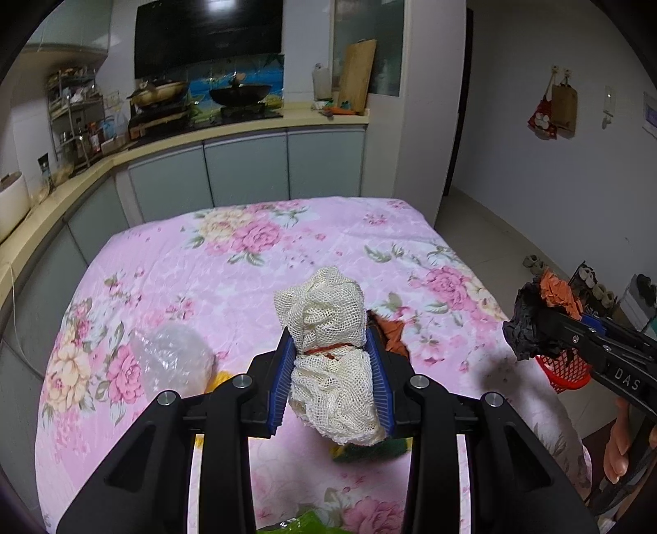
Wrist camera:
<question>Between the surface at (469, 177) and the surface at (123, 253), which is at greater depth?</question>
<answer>Between the surface at (123, 253) and the surface at (469, 177), the one that lies farther from the camera is the surface at (469, 177).</answer>
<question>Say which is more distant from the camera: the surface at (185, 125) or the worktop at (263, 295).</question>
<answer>When the surface at (185, 125) and the worktop at (263, 295) are compared by camera distance, the farther is the surface at (185, 125).</answer>
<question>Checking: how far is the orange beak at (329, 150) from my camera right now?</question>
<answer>I can't find the orange beak in this picture.</answer>
